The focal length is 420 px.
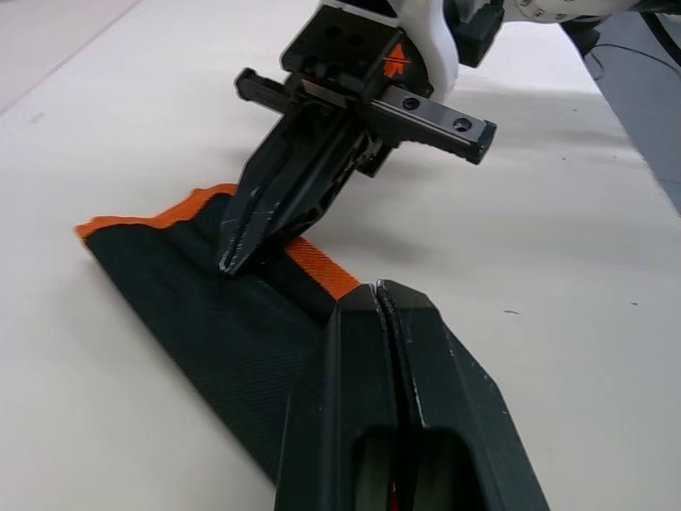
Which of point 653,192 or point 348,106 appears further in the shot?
point 653,192

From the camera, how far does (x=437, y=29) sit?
0.515ft

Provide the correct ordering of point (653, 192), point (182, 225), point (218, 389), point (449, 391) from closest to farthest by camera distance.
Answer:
point (449, 391) < point (218, 389) < point (182, 225) < point (653, 192)

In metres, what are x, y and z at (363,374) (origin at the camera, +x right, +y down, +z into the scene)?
(0.004, 0.018, 0.064)

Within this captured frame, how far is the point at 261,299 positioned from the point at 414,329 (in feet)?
0.296

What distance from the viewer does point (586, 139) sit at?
26.2cm

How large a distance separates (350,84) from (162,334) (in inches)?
4.34

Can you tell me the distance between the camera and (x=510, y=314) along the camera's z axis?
0.166m

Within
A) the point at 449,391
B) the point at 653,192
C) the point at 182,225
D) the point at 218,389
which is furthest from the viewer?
the point at 653,192

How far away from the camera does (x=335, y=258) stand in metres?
0.176

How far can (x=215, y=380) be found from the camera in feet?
0.440

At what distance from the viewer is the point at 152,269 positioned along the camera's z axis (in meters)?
0.158

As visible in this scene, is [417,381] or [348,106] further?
[348,106]

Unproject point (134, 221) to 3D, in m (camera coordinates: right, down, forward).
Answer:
(-0.088, -0.013, 0.179)

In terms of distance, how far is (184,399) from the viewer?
13.6cm

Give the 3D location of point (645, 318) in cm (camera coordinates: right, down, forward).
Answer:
(12.4, 2.7, 16.8)

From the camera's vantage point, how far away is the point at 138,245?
0.164m

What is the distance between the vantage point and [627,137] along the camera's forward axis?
0.875 ft

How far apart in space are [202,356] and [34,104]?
0.218 meters

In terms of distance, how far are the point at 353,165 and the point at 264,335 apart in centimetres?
8.2

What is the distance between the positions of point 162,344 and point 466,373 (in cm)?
11.5

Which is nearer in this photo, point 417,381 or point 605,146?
point 417,381

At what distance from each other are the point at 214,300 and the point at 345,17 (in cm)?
11.7
